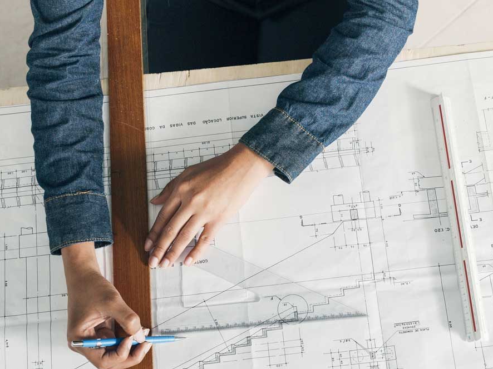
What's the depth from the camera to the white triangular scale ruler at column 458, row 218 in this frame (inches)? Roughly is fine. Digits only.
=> 32
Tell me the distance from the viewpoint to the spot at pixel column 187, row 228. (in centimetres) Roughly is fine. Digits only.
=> 78
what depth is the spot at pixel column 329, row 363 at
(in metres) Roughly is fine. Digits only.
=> 0.78
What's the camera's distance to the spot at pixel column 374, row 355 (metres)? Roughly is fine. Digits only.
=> 0.78
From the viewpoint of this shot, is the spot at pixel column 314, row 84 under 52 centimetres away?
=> no
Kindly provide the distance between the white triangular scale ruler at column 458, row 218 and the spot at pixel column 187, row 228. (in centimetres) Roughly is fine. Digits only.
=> 33
